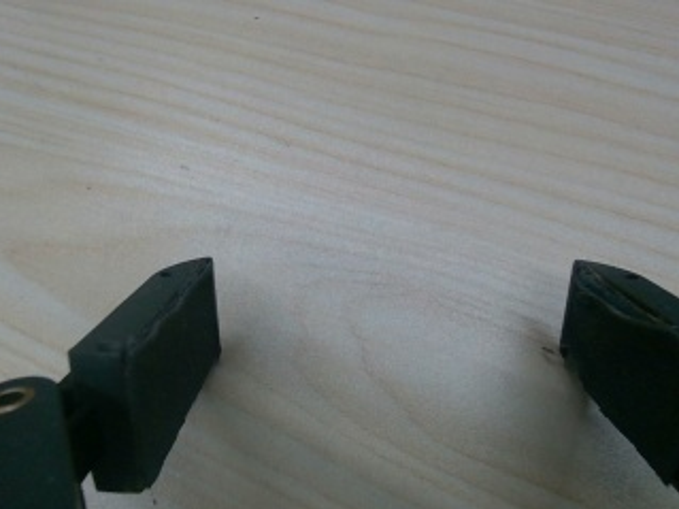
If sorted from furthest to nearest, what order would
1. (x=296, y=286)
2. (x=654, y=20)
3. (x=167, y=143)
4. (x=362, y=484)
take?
(x=654, y=20) → (x=167, y=143) → (x=296, y=286) → (x=362, y=484)

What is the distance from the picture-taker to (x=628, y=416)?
7.2 cm

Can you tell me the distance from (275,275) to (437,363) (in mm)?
44

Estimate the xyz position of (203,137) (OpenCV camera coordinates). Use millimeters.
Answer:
(-40, -35, 137)

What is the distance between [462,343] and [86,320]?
8.8 cm

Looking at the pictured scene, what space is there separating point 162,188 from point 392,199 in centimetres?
6.3

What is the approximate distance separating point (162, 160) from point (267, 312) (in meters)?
0.057

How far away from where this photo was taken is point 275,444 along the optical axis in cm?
9.6

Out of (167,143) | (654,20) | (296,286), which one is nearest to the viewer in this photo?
(296,286)

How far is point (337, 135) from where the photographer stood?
0.137 m

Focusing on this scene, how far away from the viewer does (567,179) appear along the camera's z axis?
0.421 ft

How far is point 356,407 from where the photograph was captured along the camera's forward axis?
0.325ft

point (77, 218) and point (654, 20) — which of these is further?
point (654, 20)

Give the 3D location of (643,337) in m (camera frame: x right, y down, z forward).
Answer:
(0.045, 0.012, 0.067)

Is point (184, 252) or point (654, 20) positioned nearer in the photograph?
point (184, 252)

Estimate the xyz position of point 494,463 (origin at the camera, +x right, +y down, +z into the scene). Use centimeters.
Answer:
(3.2, 4.3, 9.3)

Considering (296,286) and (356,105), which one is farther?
(356,105)

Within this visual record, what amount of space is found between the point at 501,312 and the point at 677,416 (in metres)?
0.049

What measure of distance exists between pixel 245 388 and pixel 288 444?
1.5 cm

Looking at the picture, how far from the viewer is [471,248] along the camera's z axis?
118 millimetres

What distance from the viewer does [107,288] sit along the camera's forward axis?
0.113m

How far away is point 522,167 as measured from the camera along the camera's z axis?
0.429ft

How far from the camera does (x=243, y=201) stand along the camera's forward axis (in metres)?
0.126
